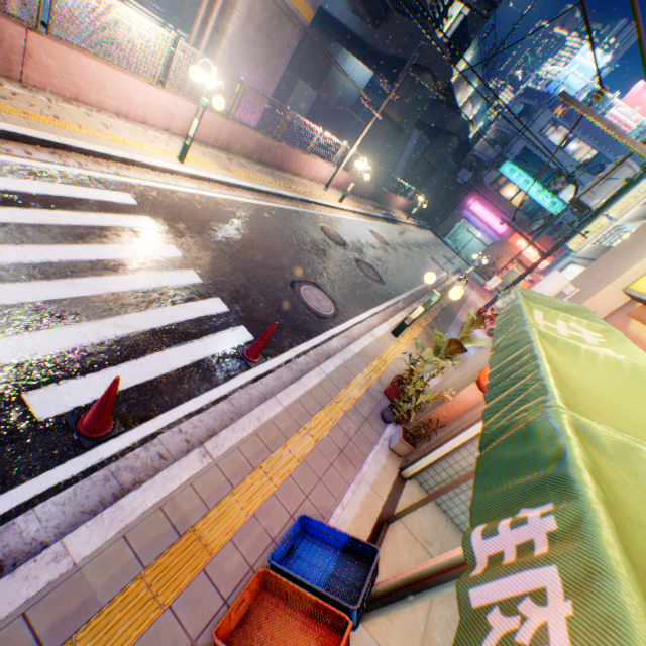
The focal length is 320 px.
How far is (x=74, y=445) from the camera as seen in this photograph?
10.3 ft

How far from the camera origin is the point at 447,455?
16.1 ft

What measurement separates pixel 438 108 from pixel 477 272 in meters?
16.7

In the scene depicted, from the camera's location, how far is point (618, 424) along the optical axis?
139 cm

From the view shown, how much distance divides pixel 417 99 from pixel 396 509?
955 inches

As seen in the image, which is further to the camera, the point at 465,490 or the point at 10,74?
the point at 10,74

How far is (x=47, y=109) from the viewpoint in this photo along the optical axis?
6.55 meters

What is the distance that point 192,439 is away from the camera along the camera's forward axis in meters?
3.86

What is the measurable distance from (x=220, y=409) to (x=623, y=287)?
17.6ft

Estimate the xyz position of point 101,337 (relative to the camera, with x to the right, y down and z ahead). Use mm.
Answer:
(-2797, 185, 4078)

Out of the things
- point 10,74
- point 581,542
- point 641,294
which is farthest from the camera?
point 10,74

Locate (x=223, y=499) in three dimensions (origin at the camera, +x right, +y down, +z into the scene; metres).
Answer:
(-1.05, 1.86, 3.41)

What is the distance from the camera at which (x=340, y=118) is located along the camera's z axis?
107ft

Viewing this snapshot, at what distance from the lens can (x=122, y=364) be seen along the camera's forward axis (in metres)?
4.00

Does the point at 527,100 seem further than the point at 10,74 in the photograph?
Yes

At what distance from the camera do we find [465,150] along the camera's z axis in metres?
45.4

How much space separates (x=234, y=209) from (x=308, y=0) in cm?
830

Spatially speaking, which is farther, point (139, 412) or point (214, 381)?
point (214, 381)

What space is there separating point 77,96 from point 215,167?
3.47 m

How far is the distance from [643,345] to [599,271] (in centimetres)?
238

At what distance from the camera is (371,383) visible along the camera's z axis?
6719 millimetres

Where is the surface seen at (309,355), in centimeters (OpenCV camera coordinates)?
(-27, 65, 644)

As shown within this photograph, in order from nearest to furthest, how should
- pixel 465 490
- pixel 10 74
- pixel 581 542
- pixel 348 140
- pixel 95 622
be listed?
1. pixel 581 542
2. pixel 95 622
3. pixel 465 490
4. pixel 10 74
5. pixel 348 140
